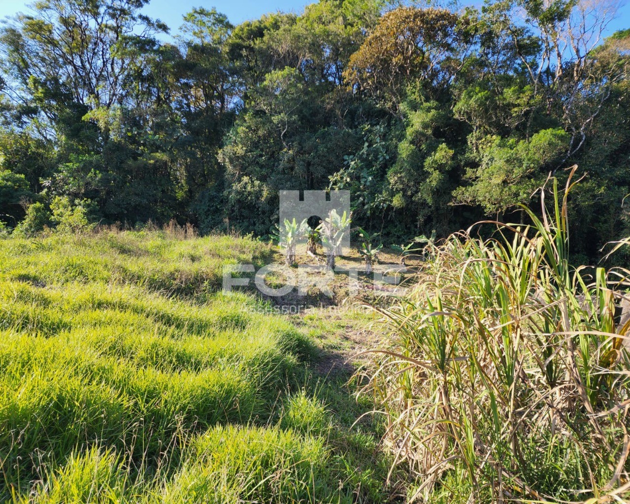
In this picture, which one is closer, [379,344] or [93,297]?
[379,344]

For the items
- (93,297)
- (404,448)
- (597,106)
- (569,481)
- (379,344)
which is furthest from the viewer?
(597,106)

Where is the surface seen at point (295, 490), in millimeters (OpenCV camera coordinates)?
(-94, 1146, 1346)

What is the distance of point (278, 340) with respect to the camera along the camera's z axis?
9.26ft

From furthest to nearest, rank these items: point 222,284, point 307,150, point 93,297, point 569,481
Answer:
point 307,150 > point 222,284 > point 93,297 > point 569,481

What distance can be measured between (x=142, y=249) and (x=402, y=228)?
8628 mm

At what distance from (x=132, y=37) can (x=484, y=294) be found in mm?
17872

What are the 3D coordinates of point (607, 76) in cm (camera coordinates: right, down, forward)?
(836, -502, 803)

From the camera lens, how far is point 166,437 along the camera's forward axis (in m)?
1.59

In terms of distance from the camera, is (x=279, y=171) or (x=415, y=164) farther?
(x=279, y=171)

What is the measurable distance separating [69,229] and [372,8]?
42.6 feet

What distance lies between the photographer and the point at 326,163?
1162 cm

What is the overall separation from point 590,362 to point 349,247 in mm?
8098

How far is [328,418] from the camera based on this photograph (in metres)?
2.03

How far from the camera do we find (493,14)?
8250 mm

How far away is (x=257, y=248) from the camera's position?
7.77 metres

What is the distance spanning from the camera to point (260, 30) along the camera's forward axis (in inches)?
555

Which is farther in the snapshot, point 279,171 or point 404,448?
point 279,171

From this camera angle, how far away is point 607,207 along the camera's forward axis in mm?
8281

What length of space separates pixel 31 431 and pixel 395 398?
6.30 feet

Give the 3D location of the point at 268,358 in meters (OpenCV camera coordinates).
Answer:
(-0.41, 0.94, 2.46)

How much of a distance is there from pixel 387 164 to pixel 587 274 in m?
9.57

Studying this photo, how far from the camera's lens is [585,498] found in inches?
42.4
